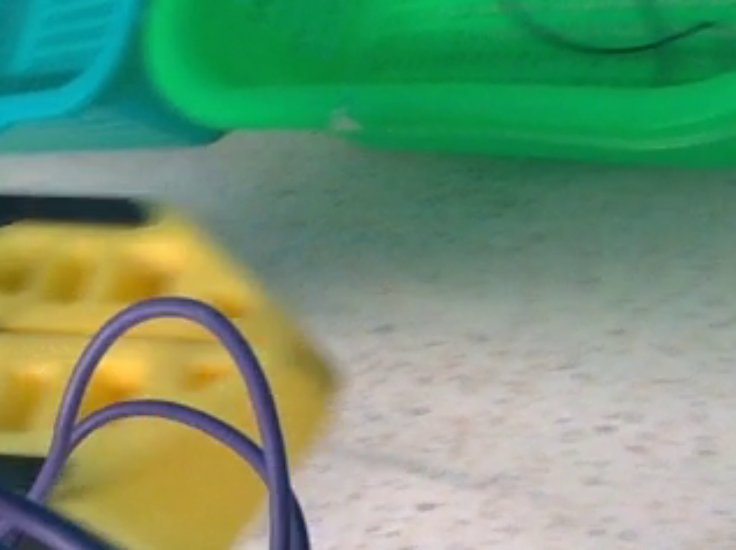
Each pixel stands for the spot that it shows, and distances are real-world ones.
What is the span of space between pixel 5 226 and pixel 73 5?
17.95 inches

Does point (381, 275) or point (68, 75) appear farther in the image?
point (68, 75)

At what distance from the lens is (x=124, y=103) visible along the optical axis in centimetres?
37.2

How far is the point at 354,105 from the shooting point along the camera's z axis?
0.286 meters

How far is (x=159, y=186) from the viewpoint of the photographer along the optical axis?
46.6 centimetres

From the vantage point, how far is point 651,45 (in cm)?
35.2

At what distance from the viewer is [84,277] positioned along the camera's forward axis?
0.456ft

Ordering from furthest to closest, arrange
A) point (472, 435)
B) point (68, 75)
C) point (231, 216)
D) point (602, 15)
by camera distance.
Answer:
point (68, 75) → point (231, 216) → point (602, 15) → point (472, 435)

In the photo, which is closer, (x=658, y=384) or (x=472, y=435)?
(x=658, y=384)

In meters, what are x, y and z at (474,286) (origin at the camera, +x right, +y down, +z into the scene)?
(0.040, 0.005, 0.358)

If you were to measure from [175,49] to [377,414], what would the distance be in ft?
0.526

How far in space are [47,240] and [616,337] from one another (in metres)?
0.231

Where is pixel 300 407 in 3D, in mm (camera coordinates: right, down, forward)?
(-9, 18, 125)

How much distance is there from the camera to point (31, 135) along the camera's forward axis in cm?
46.0

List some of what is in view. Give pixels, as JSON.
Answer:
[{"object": "cables", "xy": [284, 548]}]

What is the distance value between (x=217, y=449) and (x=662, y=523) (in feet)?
0.709

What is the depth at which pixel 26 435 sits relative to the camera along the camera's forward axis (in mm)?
120

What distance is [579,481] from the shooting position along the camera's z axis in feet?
1.024
